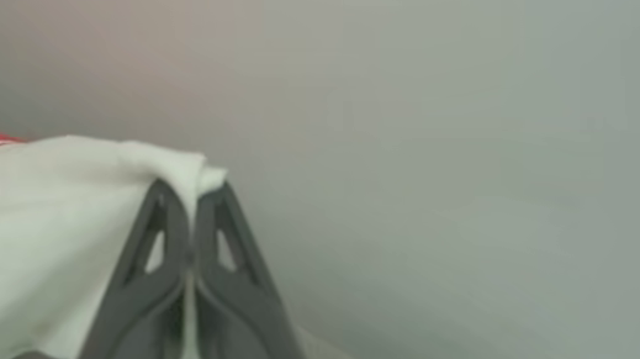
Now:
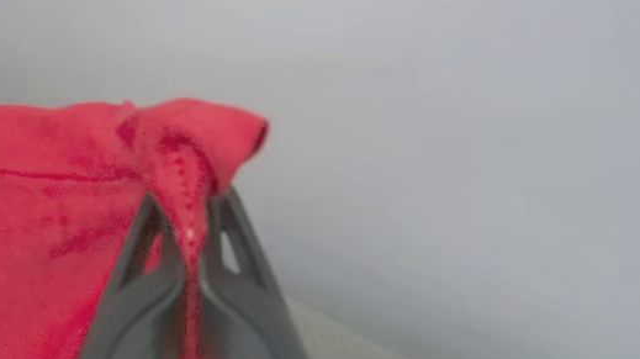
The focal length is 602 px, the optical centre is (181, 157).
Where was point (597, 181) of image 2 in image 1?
[601, 182]
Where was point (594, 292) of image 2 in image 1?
[582, 307]
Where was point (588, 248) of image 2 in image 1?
[582, 257]
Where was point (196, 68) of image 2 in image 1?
[165, 26]
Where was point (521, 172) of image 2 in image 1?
[518, 166]
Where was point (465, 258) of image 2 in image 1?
[445, 261]
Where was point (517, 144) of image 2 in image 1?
[518, 135]
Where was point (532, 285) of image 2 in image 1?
[514, 295]
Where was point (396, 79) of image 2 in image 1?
[390, 51]
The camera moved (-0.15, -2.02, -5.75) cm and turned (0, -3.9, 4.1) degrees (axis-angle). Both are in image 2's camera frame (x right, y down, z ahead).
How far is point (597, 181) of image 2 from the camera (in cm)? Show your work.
In image 1: (601, 182)
Lens distortion: too large to triangulate
Depth ~ 39.4 cm
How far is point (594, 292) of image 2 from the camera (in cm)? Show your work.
In image 1: (582, 307)
Lens distortion: too large to triangulate
Depth ~ 44.7 cm
